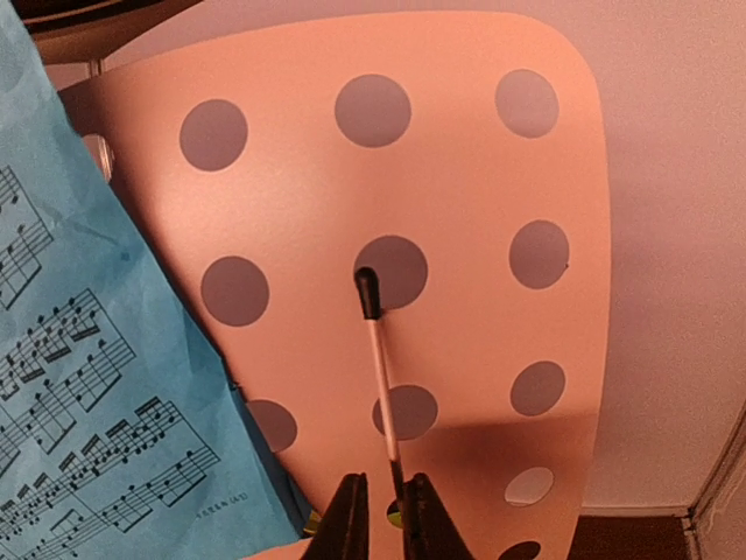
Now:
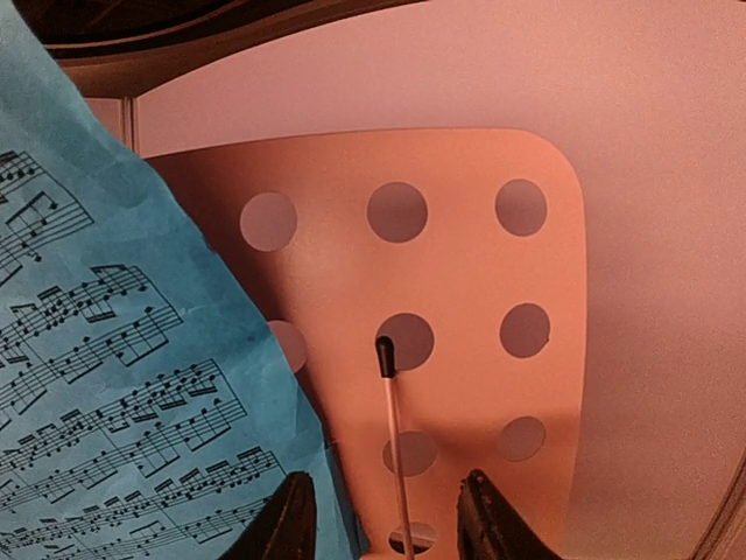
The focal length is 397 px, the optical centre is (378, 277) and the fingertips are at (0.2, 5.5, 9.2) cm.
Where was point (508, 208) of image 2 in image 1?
[511, 104]
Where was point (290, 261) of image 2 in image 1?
[242, 180]
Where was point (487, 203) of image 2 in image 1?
[485, 98]
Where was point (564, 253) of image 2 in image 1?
[581, 159]
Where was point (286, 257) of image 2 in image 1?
[236, 175]
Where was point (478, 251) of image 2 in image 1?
[477, 156]
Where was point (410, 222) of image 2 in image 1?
[391, 123]
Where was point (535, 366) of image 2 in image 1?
[553, 299]
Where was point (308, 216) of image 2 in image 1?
[261, 122]
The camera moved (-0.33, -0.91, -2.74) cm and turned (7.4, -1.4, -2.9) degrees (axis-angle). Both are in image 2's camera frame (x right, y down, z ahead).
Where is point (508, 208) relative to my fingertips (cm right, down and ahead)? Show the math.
Match in image 1: (511, 104)
Lens distortion: too large to triangulate
Depth by eye ≈ 13.0 cm
Right of the camera ≈ 4.5 cm
Down from the camera ≈ -2.4 cm
Offset = (right, down, depth) − fingertips = (4.5, -2.4, 13.0) − (0.2, 5.5, 9.2) = (4.3, -7.9, 3.8) cm
Between the fingers? no
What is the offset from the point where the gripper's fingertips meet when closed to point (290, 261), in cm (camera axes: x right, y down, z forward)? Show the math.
Match in image 1: (242, 180)
Lens distortion: too large to triangulate
Depth by eye ≈ 13.0 cm
Right of the camera = (x − centre x) × depth / focal length = (290 − 378) × 13.0 / 397 = -2.9 cm
Down from the camera = (y − centre y) × depth / focal length = (261 − 277) × 13.0 / 397 = -0.5 cm
Offset = (right, down, depth) − fingertips = (-2.9, -0.5, 13.0) − (0.2, 5.5, 9.2) = (-3.1, -6.0, 3.8) cm
Between the fingers? no
